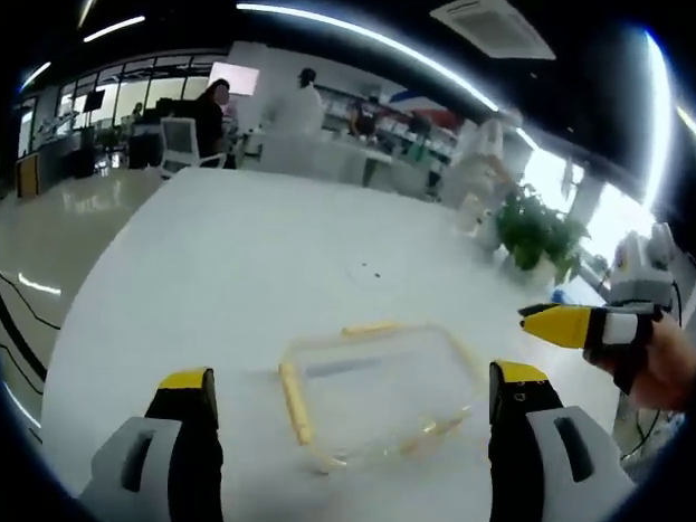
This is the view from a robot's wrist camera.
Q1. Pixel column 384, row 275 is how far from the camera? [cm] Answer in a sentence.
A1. I'd say 43.1 centimetres.

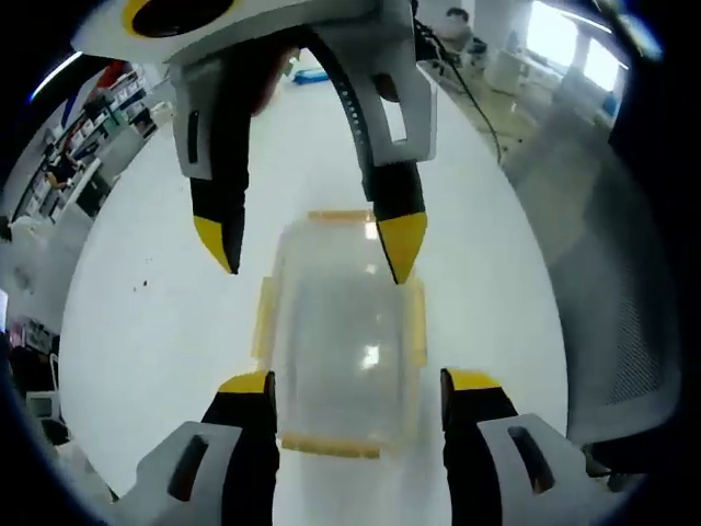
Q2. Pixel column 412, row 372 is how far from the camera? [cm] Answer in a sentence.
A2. I'd say 19.5 centimetres.

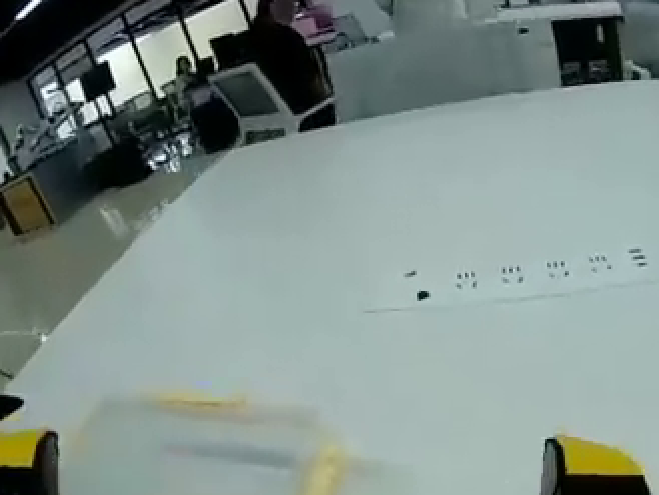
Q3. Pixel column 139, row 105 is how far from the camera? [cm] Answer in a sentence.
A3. I'd say 491.9 centimetres.

